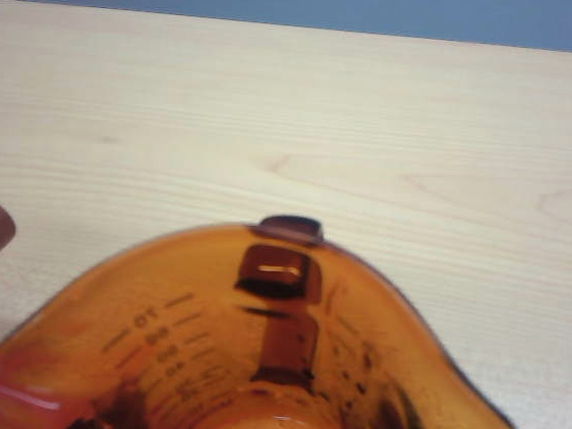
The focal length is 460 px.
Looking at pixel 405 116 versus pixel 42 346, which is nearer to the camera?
pixel 42 346

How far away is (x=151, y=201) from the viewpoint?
214 mm

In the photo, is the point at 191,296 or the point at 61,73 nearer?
the point at 191,296

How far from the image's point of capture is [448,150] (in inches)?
9.67

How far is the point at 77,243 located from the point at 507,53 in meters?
0.32

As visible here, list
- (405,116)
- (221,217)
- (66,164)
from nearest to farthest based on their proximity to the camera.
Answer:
(221,217), (66,164), (405,116)

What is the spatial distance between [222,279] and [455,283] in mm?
121

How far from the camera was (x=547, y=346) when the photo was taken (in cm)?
15.5

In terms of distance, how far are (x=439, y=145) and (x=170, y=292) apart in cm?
20.4

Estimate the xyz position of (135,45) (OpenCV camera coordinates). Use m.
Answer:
(-0.112, -0.127, 0.352)

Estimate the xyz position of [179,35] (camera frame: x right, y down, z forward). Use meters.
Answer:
(-0.083, -0.141, 0.370)

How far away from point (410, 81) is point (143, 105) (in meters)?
0.17

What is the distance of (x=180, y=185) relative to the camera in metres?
0.22

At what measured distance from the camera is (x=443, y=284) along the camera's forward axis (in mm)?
176

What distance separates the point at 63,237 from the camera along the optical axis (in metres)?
0.20

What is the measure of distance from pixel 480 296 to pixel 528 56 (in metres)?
0.25

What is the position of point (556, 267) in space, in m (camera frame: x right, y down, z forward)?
(0.108, 0.021, 0.182)

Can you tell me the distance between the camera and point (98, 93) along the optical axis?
0.961ft

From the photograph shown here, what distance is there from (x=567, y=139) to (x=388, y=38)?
0.17 m

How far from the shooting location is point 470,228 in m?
0.20

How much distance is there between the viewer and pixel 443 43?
1.183ft

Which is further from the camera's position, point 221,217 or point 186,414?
point 221,217

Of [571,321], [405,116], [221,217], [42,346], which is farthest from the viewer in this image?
[405,116]
